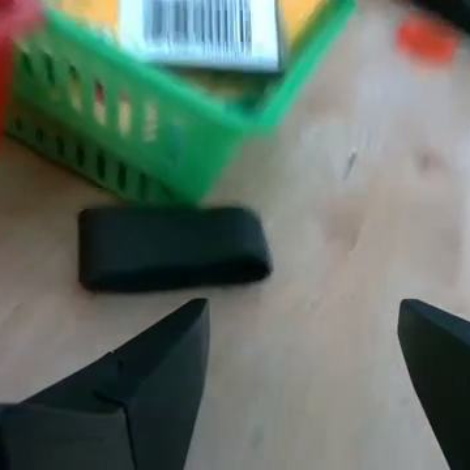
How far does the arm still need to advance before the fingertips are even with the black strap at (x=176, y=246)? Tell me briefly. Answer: 0.012 metres along the approach axis.
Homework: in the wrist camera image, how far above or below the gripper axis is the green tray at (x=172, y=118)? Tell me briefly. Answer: Moving 0.048 metres up aligns it.
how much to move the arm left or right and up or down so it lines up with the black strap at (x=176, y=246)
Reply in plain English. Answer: 0.035 metres to the left and 0.014 metres up to line up with the black strap at (x=176, y=246).
